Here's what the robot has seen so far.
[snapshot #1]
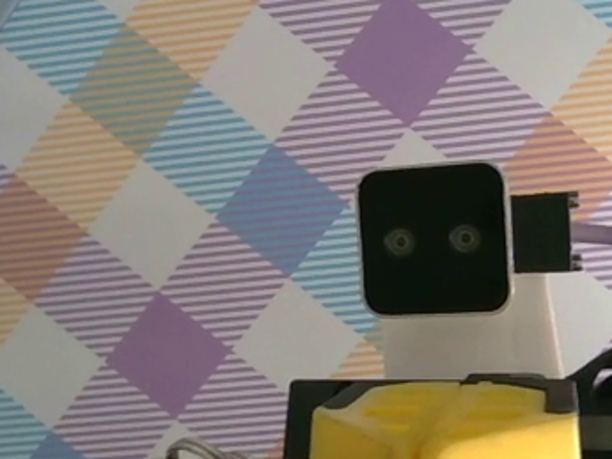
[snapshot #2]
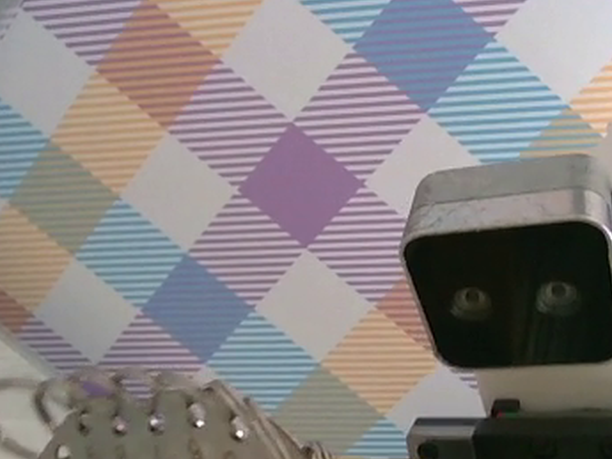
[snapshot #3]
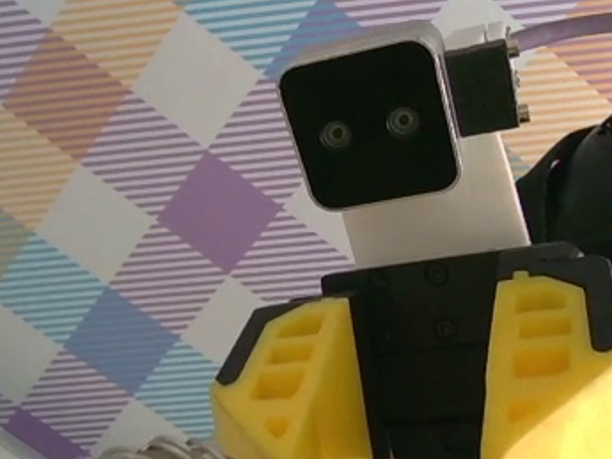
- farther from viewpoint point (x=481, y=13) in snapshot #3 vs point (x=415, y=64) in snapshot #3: Point (x=481, y=13) in snapshot #3.
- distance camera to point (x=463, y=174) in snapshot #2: 0.15 metres.
